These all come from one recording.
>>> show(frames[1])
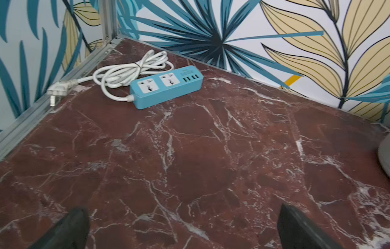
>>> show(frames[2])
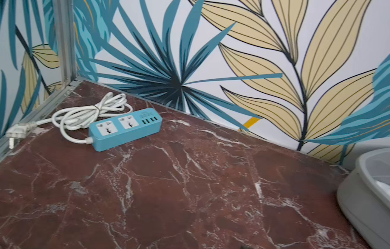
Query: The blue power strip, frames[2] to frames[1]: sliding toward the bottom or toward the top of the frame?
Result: toward the top
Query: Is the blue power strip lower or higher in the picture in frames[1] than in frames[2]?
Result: higher
